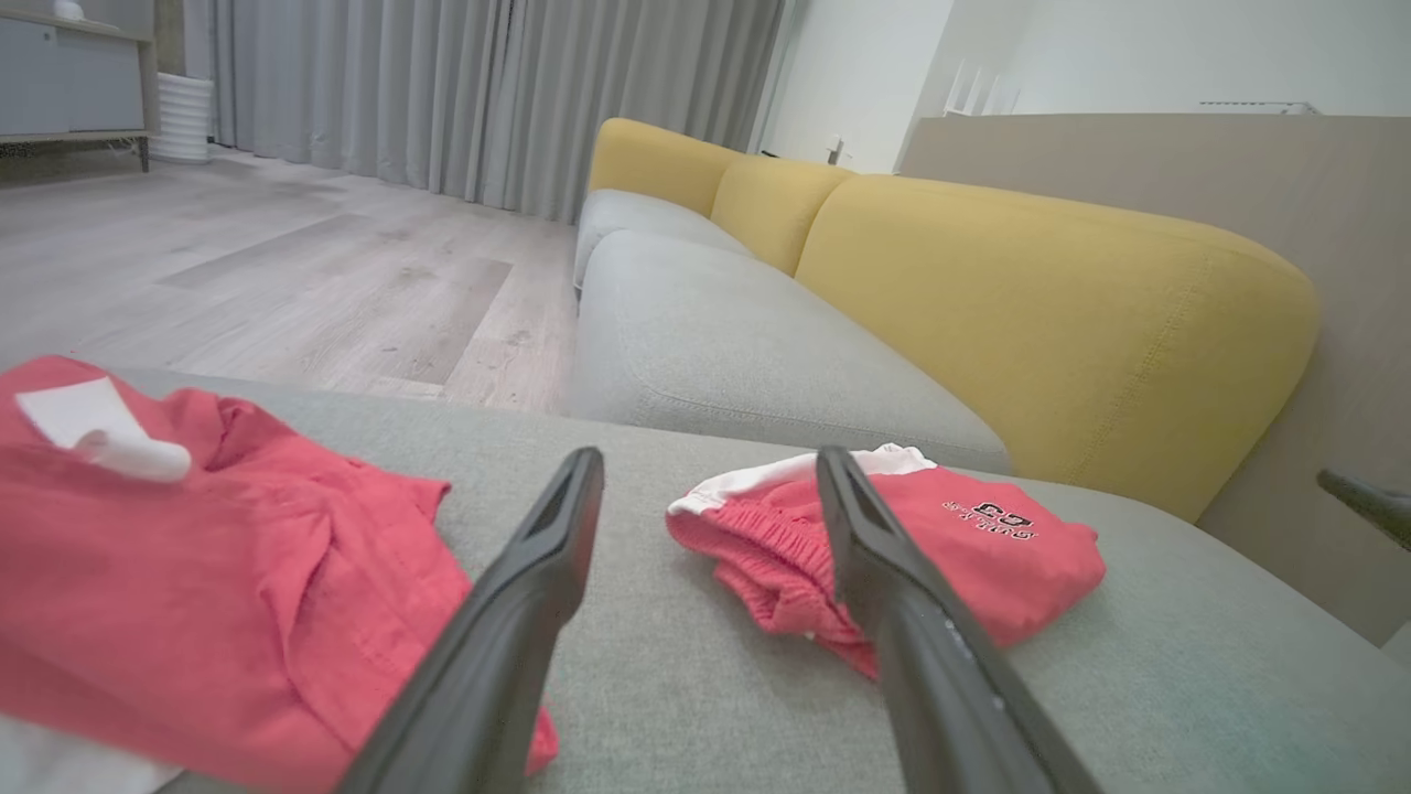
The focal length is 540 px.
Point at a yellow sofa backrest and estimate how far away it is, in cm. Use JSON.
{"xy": [1109, 323], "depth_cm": 68.1}
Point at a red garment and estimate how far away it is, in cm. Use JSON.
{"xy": [233, 599], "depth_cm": 15.1}
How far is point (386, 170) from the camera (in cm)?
305.5
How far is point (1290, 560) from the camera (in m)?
0.697
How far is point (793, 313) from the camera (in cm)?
94.1
